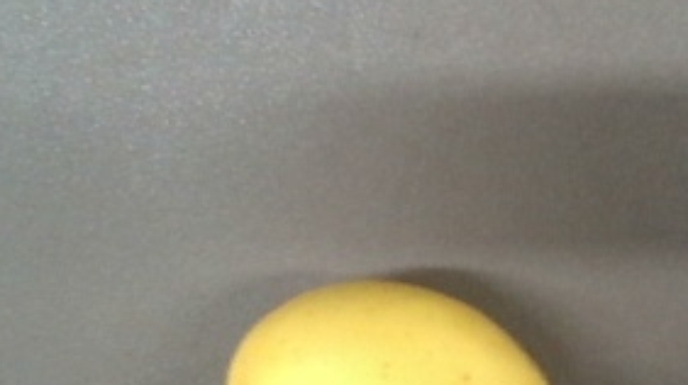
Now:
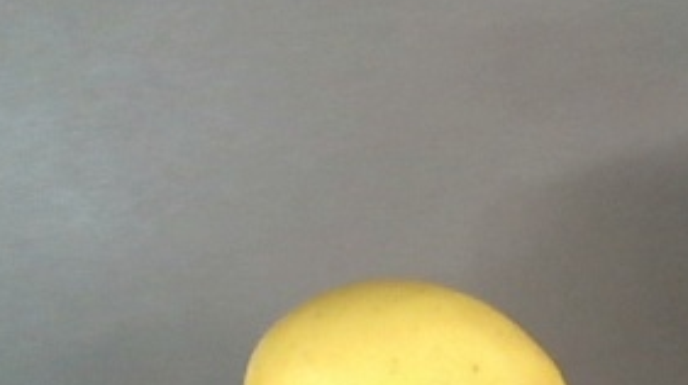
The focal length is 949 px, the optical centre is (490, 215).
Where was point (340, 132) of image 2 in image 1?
out of view
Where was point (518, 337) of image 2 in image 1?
moved
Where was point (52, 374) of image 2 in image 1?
out of view
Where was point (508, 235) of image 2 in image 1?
out of view
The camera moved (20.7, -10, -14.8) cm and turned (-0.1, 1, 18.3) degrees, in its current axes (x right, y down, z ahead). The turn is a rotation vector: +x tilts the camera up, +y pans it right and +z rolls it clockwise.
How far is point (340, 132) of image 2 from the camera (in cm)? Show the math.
Same point in image 1: out of view, so can't triangulate
Estimated depth ≈ 30.0 cm
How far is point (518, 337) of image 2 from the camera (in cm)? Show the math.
Same point in image 1: it moved, so can't triangulate
Estimated depth ≈ 15.2 cm
